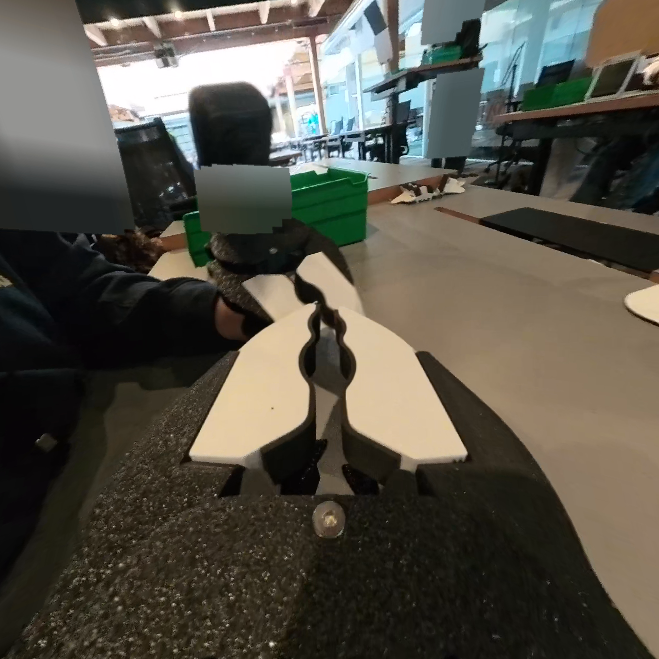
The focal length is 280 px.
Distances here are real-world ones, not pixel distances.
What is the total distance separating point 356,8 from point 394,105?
2.967m

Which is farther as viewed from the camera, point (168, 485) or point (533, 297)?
point (533, 297)

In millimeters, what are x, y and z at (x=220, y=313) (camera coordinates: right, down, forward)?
(-100, -14, 255)

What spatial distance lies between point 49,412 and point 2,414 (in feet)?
0.107

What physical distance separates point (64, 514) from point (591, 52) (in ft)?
7.691

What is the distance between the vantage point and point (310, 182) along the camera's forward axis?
22.99 inches

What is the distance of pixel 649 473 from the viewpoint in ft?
0.463

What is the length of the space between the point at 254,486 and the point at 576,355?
255 millimetres

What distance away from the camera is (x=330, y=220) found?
0.442 m

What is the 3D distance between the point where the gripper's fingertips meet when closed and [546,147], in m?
2.597

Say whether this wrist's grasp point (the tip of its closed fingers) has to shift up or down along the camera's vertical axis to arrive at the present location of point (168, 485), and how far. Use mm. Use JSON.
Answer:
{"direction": "down", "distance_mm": 42}

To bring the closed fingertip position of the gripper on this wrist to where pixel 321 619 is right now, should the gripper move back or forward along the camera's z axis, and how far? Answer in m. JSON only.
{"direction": "back", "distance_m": 0.105}

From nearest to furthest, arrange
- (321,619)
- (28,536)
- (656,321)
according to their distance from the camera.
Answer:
(321,619) → (28,536) → (656,321)

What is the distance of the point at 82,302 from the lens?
0.892 feet

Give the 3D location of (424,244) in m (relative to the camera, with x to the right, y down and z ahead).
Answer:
(0.149, -0.133, 0.433)

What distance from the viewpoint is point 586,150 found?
2007 mm

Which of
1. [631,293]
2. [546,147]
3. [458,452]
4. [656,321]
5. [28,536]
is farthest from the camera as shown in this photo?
[546,147]

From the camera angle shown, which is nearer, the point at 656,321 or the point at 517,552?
the point at 517,552

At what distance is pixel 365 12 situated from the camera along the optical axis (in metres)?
2.771

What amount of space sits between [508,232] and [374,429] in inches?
19.23

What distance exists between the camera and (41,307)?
0.759ft

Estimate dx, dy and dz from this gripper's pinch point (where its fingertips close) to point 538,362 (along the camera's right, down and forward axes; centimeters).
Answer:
(15.9, 3.5, 6.8)

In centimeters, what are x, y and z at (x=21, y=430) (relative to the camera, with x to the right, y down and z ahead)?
(-19.5, 6.4, 17.5)

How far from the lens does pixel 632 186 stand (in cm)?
143.4

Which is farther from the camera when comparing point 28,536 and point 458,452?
point 28,536

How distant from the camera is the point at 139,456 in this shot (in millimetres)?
63

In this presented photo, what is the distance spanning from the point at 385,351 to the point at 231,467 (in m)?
0.058
